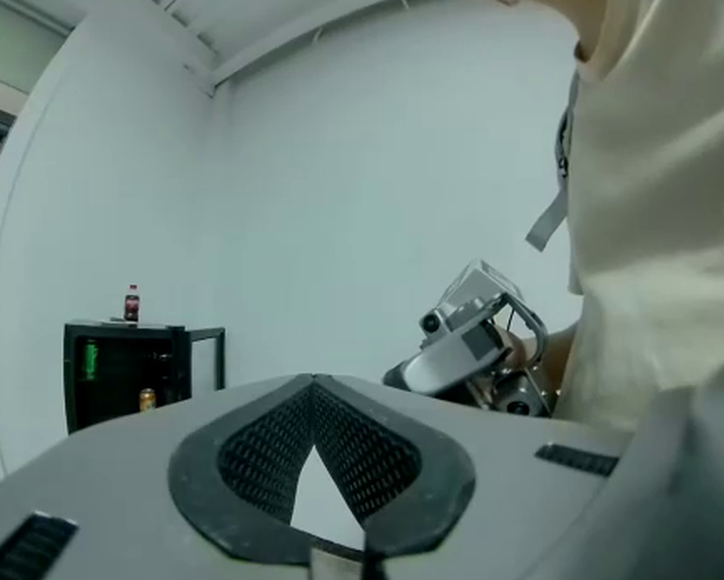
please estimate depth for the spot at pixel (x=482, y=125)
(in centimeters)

86.7 centimetres

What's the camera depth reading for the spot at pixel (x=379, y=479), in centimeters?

7.7 centimetres

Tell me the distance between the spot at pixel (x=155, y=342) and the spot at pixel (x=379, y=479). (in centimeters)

94.7 centimetres

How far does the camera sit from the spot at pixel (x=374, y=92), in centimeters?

99.0 centimetres

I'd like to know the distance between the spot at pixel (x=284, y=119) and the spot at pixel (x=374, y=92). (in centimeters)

49.4 centimetres

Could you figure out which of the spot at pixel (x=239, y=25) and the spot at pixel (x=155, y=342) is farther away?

the spot at pixel (x=239, y=25)

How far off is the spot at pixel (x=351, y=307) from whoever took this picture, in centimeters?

95.1 centimetres

